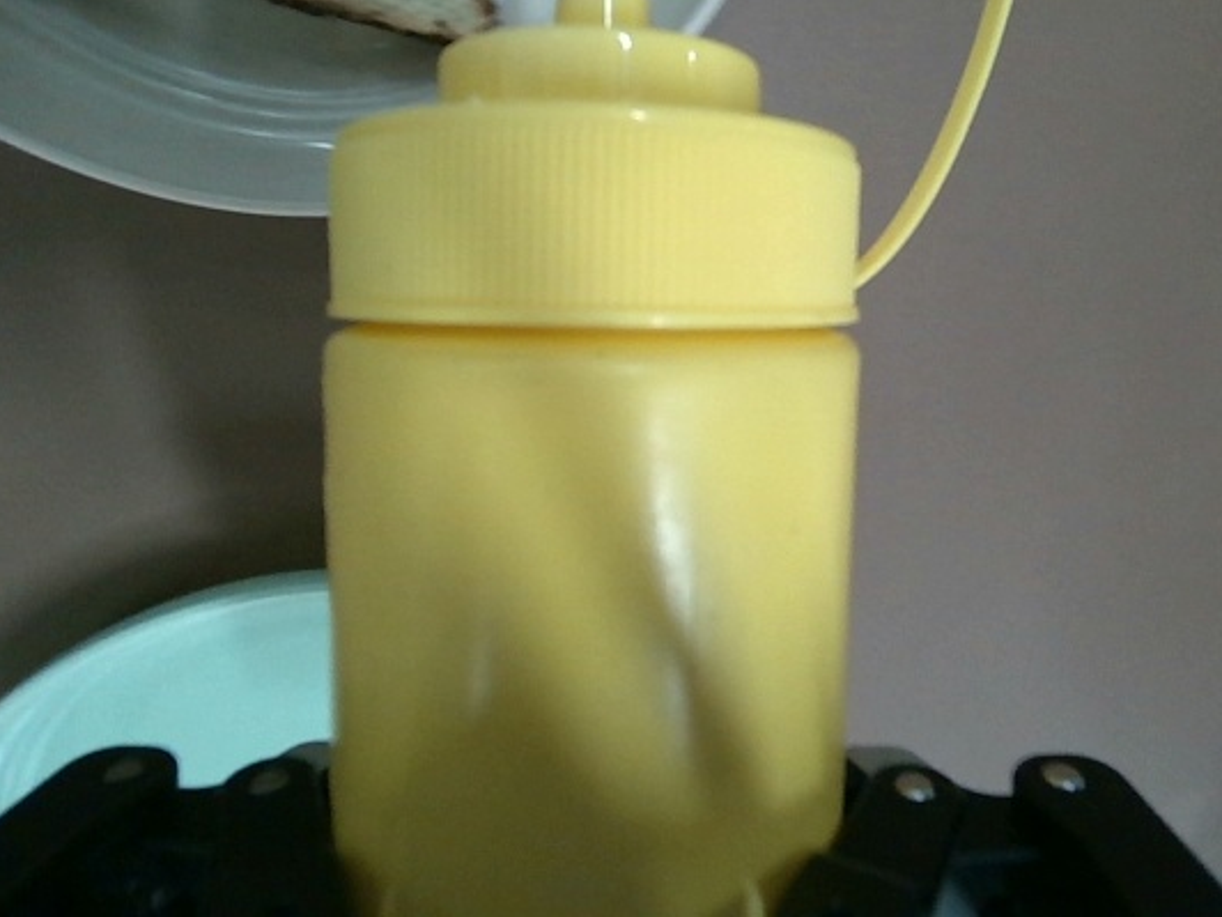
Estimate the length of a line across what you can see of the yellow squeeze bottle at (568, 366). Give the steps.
True size ≈ 5.3 cm
Opposite edges: (327, 360), (855, 375)
Size in pixels = √((855 − 327)² + (375 − 360)²) = 528 px
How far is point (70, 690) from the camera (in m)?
0.22
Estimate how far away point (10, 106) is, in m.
0.16
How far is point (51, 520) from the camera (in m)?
0.22
